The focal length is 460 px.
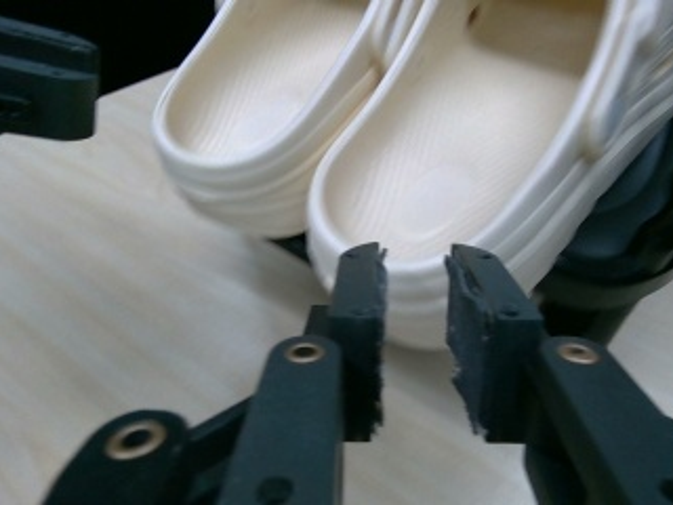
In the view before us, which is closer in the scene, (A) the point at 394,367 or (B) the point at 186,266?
(A) the point at 394,367

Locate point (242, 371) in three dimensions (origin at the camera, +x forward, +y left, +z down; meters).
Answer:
(0.270, 0.053, 0.069)

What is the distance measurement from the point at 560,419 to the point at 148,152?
0.444 metres

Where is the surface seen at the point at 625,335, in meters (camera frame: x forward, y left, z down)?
(0.281, -0.188, 0.054)

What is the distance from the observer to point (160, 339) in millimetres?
286

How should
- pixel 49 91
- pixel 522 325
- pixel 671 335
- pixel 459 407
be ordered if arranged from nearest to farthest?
pixel 522 325 < pixel 49 91 < pixel 459 407 < pixel 671 335

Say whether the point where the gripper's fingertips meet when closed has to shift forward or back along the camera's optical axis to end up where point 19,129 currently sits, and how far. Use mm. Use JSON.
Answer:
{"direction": "forward", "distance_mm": 50}

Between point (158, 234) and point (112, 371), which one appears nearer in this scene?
point (112, 371)

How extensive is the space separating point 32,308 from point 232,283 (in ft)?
0.404

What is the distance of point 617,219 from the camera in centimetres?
19.4

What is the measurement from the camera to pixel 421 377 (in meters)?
0.264

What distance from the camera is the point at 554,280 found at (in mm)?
187

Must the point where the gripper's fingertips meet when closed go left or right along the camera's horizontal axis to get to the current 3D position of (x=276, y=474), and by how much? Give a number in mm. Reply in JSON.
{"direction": "left", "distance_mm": 25}

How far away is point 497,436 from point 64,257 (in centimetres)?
34.1

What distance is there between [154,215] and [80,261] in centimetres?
6.2

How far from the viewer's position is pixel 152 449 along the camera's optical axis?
0.193 feet

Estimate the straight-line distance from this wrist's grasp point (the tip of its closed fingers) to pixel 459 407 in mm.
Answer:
167

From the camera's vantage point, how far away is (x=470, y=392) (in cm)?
8.4

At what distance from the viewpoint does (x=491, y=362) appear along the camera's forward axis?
0.076 meters

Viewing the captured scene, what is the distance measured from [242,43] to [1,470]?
9.42 inches

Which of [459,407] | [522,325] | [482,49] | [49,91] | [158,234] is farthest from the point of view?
[158,234]

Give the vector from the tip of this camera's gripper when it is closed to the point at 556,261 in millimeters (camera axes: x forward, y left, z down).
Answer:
(74, -74, -2)

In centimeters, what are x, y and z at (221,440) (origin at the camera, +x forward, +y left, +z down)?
(6.7, 1.6, 2.7)

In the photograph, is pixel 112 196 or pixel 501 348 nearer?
pixel 501 348

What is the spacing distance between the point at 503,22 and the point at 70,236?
1.069 ft

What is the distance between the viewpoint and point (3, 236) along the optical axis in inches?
13.96

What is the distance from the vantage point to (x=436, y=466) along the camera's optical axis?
227mm
